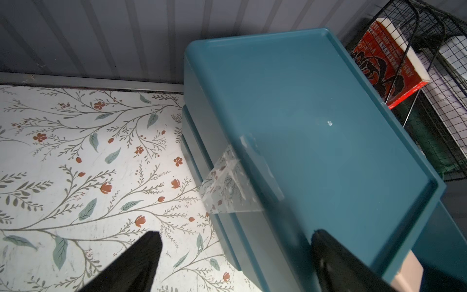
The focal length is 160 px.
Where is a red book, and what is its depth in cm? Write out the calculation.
Position in the image: (377, 54)
Opposite edges: (366, 31), (411, 94)
Size in the image = √((411 - 366)² + (94 - 31)²) = 77 px
Real size ≈ 14.7 cm
Distance from the camera = focal length × real size / size in the image = 160 × 14.7 / 77 = 30.5 cm
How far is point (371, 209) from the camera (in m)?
0.123
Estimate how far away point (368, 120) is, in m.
0.164
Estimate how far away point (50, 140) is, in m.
0.264
